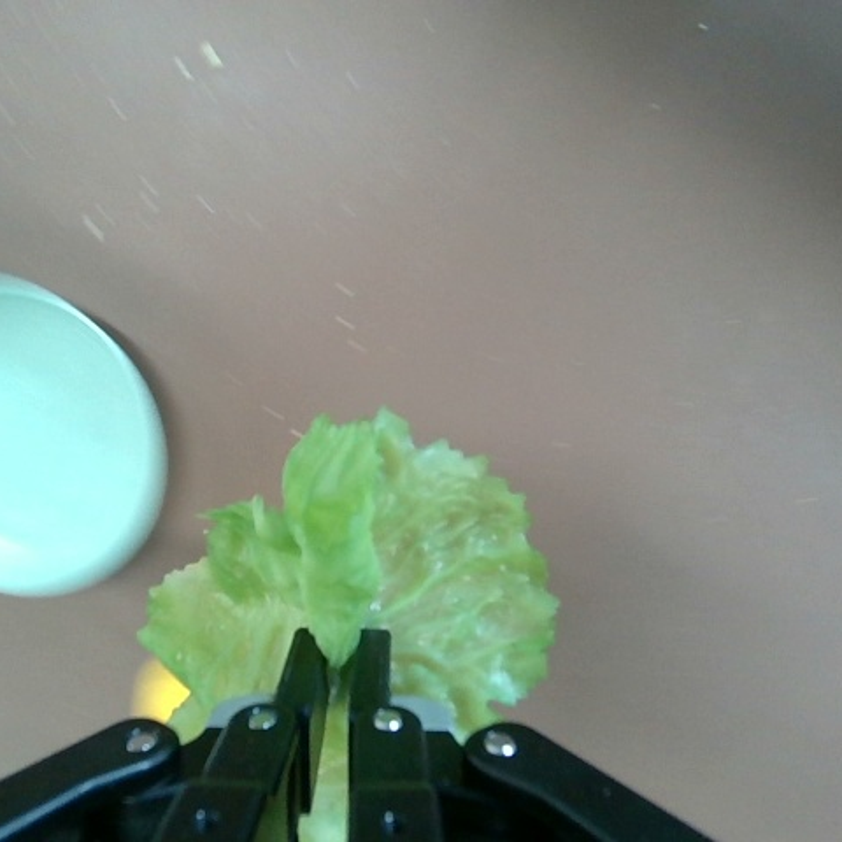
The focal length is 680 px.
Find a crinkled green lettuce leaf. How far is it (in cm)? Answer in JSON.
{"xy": [395, 535], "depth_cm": 16.2}
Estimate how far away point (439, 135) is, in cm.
38.2
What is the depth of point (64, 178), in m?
0.402
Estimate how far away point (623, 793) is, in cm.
9.8
